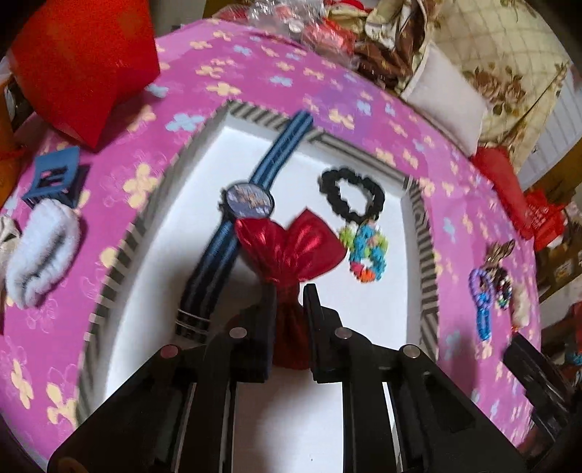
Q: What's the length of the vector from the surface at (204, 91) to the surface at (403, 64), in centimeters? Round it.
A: About 74 centimeters.
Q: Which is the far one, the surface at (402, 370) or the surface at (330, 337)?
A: The surface at (330, 337).
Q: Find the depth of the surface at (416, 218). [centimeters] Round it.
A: About 21 centimeters.
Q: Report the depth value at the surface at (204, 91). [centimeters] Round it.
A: About 24 centimeters.
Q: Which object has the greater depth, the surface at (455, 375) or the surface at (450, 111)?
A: The surface at (450, 111).
